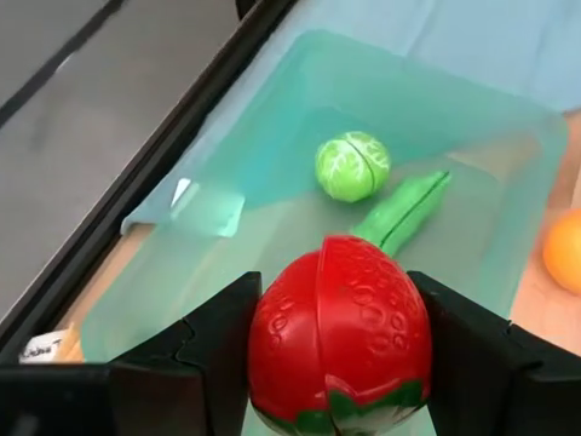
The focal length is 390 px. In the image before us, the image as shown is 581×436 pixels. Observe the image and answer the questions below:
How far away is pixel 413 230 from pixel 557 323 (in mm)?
110

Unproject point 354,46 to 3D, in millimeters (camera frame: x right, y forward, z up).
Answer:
(45, 278, 122)

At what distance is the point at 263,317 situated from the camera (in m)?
0.084

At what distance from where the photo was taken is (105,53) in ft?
5.170

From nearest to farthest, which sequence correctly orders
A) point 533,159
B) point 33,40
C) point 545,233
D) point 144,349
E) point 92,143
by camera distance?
point 144,349 → point 545,233 → point 533,159 → point 92,143 → point 33,40

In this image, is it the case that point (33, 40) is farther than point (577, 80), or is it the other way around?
point (33, 40)

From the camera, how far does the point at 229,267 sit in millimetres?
275

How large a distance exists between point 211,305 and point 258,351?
0.54 inches

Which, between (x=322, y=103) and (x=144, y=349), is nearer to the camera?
(x=144, y=349)

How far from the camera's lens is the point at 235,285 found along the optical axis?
95 mm

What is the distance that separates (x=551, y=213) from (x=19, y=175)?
5.035ft

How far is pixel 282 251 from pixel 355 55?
151 mm

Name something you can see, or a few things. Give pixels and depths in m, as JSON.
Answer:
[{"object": "red strawberry", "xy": [339, 339], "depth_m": 0.075}]

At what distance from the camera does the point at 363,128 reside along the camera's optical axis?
0.323 meters

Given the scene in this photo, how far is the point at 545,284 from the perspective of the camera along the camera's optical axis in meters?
0.260

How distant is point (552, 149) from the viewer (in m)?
0.234

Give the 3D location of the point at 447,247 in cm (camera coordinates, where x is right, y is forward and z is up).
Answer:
(11.1, 27.5, -2.1)

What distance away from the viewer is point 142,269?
0.247 meters
